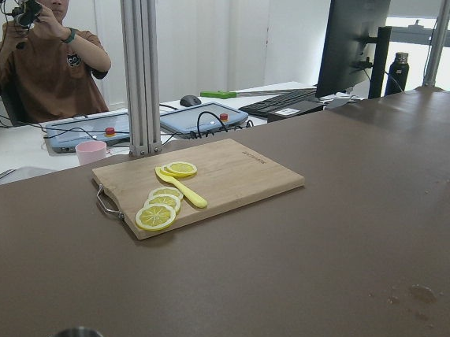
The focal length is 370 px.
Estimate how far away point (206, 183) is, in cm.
65.0
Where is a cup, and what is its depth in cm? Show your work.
Pixel: (90, 151)
Opposite edges: (77, 155), (106, 145)
Span in the image = √((106 - 77)² + (155 - 145)²) = 31 px
Physical span ≈ 7.5 cm
Depth = focal length · physical span / span in the image = 370 · 7.5 / 31 = 89.5 cm
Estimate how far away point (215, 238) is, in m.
0.531
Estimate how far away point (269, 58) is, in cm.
260.0
